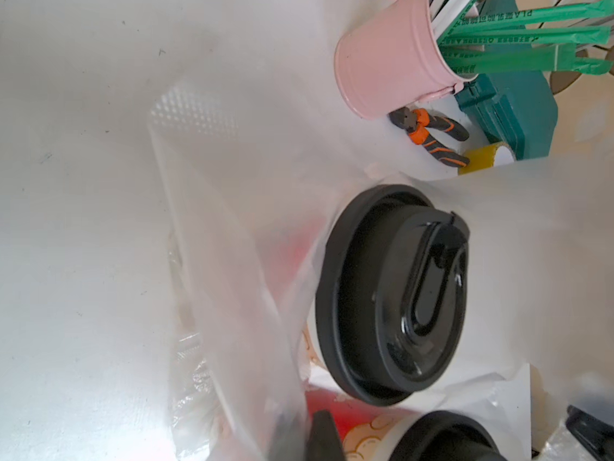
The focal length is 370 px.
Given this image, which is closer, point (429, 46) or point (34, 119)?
point (34, 119)

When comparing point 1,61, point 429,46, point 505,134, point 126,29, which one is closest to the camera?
point 1,61

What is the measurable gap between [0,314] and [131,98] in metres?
0.148

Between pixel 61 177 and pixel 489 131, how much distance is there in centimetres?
53.8

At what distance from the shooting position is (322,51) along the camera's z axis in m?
0.371

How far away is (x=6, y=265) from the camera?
0.207m

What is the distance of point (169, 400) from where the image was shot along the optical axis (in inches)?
10.16

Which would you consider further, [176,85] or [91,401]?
[176,85]

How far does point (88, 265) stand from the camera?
0.232 meters

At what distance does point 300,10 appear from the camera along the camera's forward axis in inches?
13.98

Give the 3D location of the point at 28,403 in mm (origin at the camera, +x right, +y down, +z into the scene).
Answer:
(-160, 93, 210)

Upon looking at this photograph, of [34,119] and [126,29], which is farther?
[126,29]

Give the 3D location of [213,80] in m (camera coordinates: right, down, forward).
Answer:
(-0.075, -0.113, 0.293)

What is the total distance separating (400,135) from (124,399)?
373 millimetres

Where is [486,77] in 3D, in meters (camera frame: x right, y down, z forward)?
(0.244, -0.195, 0.492)

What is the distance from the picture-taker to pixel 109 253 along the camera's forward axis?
0.240 meters

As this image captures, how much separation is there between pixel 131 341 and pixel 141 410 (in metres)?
0.044

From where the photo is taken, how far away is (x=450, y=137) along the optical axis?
50.1cm

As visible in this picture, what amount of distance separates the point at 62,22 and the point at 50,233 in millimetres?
127

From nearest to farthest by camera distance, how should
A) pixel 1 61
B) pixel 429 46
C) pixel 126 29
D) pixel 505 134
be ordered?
pixel 1 61 < pixel 126 29 < pixel 429 46 < pixel 505 134

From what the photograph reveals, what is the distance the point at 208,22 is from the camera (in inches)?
11.56

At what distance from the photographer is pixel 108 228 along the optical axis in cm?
24.1

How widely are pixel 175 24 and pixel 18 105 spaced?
0.123 m
